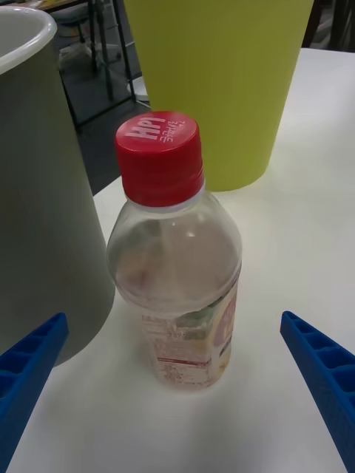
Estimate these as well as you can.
camera depth of the red cap ... 95 mm.
the bottle distance to camera ... 119 mm.
spatial distance the red cap near [153, 158] to the bottle near [175, 255] ... 42 mm.
the red cap measured width ... 29 mm.
